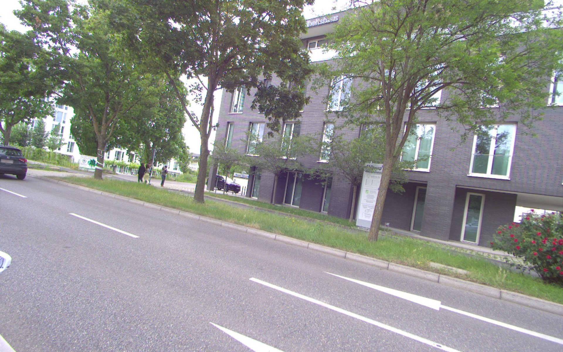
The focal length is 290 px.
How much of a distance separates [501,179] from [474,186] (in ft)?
3.90

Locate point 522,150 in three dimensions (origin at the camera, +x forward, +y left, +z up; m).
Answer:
(13.69, -11.36, 1.51)

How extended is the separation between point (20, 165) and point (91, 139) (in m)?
19.0

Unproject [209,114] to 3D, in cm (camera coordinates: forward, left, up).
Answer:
(1259, 320, 291)

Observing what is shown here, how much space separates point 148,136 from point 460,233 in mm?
34130

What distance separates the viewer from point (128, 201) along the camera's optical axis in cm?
1155

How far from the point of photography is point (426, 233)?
51.5ft

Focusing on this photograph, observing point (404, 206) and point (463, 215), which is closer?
point (463, 215)

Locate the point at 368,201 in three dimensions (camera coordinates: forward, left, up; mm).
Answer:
(13612, -4017, -787)

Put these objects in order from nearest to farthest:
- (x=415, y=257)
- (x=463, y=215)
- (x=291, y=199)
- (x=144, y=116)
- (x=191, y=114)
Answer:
(x=415, y=257) < (x=191, y=114) < (x=463, y=215) < (x=144, y=116) < (x=291, y=199)

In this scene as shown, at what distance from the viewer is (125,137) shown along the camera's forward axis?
30.9 metres

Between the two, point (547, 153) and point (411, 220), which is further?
point (411, 220)

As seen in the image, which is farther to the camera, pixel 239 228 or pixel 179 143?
pixel 179 143

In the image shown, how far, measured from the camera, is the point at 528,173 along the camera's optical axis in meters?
13.5

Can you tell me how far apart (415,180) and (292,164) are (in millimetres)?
7180

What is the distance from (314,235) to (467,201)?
12.5 meters

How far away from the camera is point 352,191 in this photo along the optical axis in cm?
1864

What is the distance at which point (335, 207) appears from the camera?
19.0 meters

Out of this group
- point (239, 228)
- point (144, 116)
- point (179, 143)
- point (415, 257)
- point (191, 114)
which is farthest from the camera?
point (179, 143)

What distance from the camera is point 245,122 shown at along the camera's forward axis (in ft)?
80.6

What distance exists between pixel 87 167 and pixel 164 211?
23555 mm

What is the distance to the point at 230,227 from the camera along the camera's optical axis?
875cm

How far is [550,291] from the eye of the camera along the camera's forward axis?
5.52m
